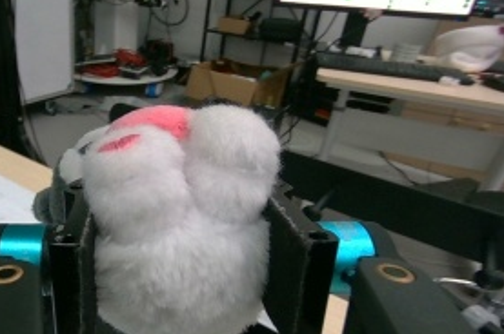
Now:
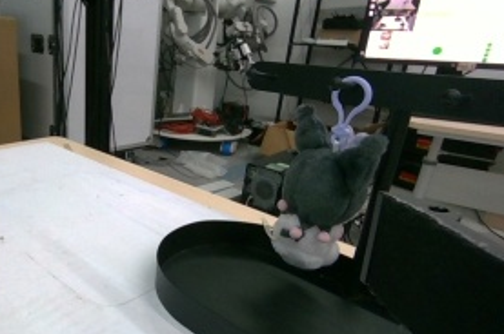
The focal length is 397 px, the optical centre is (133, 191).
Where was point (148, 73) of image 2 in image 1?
[62, 13]
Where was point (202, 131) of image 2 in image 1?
[126, 74]
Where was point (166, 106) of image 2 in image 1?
[87, 47]
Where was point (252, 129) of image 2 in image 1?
[177, 69]
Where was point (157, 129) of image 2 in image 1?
[78, 74]
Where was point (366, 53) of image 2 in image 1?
out of view
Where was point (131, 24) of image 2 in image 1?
out of view
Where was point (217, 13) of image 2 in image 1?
out of view
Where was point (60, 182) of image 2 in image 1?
out of view
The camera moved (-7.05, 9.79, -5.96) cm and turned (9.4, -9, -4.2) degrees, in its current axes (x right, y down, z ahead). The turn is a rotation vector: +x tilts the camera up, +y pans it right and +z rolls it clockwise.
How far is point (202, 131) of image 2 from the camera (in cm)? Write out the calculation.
Match in image 1: (126, 74)
Lens distortion: small
With the camera's turn undone = (126, 74) rotated by (-9.4, 9, 4.2) degrees = (194, 143)
Parallax in y = 143 - 131 = 12 px
Pixels from centre = 143 - 191 = -48 px
Depth = (focal length * move down - pixels from centre * move ahead) / parallax = (397 * 9.79 - (-48) * (-5.96)) / 12 = (3886.63 - 286.08) / 12 = 3600.55 / 12 = 300.0 cm
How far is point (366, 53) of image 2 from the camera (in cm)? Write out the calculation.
Match in image 1: out of view, so can't triangulate
Depth by eye: about 149.6 cm
